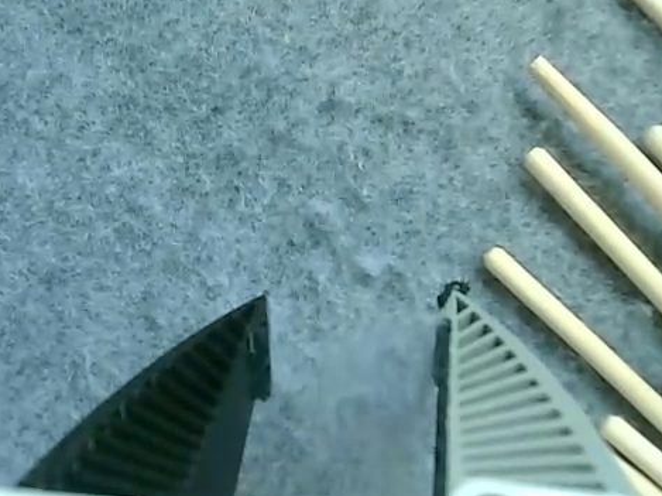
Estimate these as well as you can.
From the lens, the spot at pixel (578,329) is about 14.8 centimeters away.
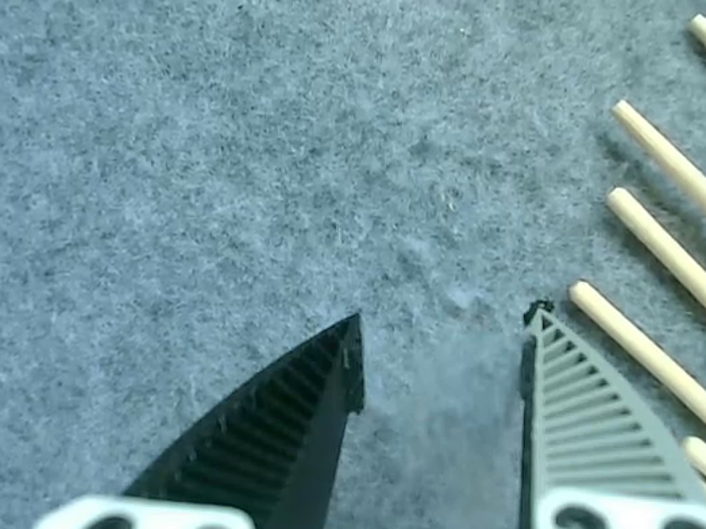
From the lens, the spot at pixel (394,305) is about 15.2 centimeters away.
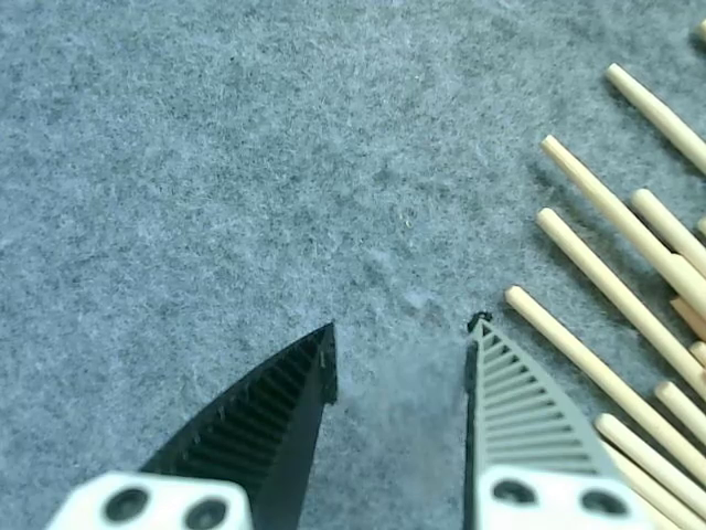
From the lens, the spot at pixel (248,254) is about 15.6 centimeters away.
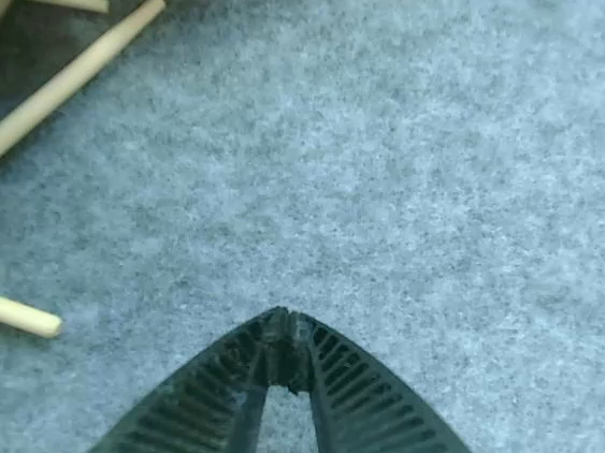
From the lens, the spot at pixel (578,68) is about 15.0 centimeters away.
